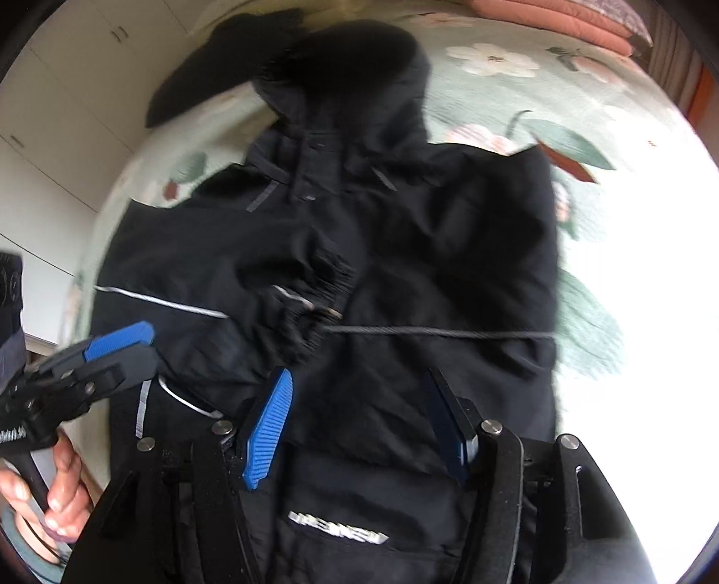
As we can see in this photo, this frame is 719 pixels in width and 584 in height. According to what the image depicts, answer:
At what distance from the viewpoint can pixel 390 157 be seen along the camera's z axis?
26.5 centimetres

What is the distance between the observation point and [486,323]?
17.6cm

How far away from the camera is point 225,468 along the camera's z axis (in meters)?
0.055

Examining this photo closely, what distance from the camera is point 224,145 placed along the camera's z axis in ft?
1.419

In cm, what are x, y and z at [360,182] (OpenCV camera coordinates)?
(0.1, -11.5, 27.8)

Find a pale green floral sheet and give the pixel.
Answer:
(587, 111)

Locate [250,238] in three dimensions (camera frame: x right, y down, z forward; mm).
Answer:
(-93, -46, 224)

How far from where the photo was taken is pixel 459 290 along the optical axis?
195mm

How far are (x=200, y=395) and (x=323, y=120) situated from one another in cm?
34.8

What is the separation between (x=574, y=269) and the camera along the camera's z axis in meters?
0.194

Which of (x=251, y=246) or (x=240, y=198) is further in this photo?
(x=240, y=198)

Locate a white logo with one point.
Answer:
(337, 533)

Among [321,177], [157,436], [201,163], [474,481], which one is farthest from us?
[201,163]

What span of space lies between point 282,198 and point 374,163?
0.361ft

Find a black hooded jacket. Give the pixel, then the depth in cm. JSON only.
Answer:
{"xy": [405, 253], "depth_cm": 22.9}

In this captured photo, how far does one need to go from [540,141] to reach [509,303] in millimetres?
236

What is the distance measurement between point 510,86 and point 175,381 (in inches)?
22.90

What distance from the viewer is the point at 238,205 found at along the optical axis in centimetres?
31.6

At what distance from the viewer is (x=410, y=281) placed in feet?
0.719
